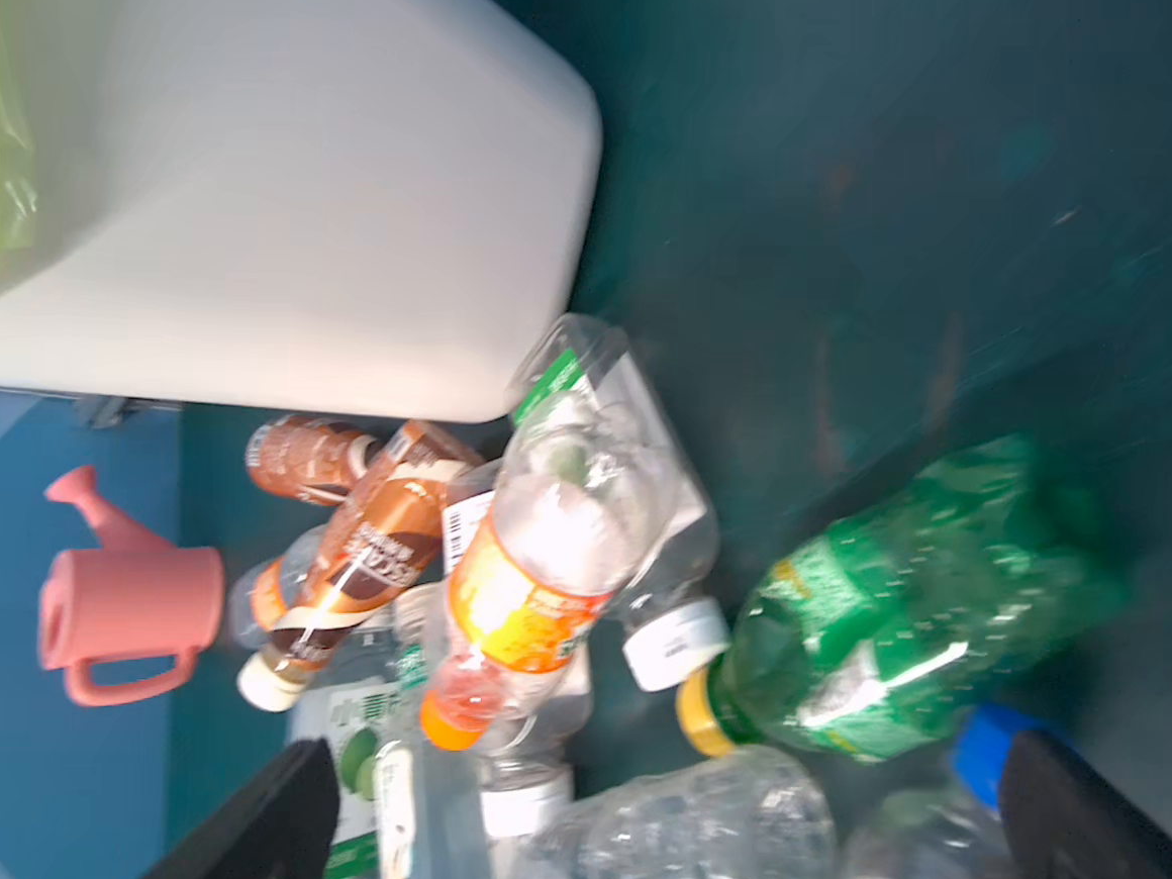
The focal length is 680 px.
If a push sent the green bottle at pixel (952, 585) sliding toward the white cap at pixel (676, 644), which direction would it head from the camera's viewpoint, left or right?
A: right B: left

B: left

Swiping on a touchscreen showing this image from the green bottle at pixel (952, 585) straight over to the white cap at pixel (676, 644), would the swipe go left or right?
A: right B: left

B: left

